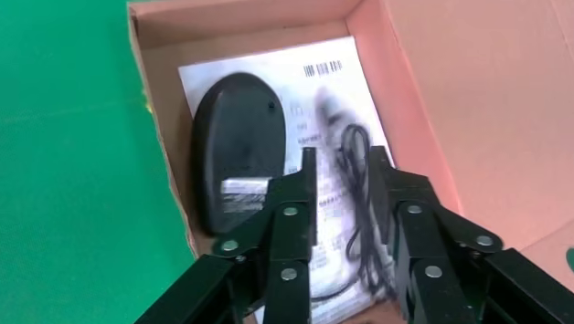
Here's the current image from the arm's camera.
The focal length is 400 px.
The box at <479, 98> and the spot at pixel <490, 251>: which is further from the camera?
For the box at <479, 98> versus the spot at pixel <490, 251>, the deeper object is the box at <479, 98>.

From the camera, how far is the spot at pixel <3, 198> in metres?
The depth of the spot at pixel <3, 198> is 0.234 m.

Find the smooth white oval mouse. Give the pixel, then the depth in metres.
I can't see the smooth white oval mouse here.

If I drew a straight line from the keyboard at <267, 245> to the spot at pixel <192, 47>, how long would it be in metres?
This photo doesn't show any keyboard.

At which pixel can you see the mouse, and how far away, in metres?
<239, 151>, 0.264 m

